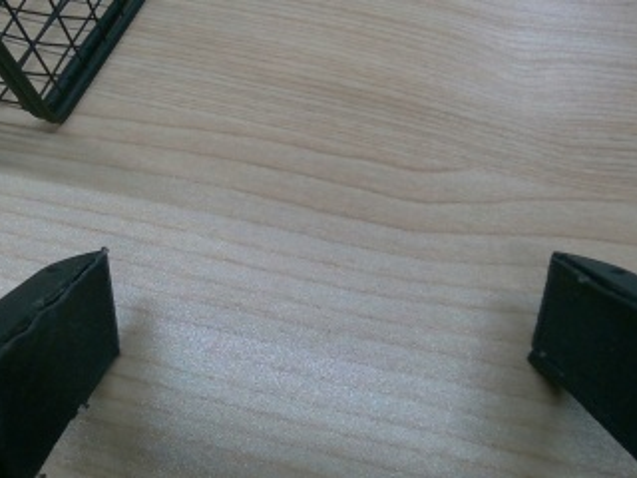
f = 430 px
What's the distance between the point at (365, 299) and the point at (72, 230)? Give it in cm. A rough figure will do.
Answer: 7 cm.
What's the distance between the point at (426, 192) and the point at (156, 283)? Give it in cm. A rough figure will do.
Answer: 7 cm.
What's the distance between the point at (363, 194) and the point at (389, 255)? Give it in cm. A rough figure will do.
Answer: 2 cm.
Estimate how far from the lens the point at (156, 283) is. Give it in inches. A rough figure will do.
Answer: 4 in.
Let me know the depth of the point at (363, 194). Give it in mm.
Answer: 115 mm.
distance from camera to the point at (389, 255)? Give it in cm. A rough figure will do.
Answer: 11 cm.
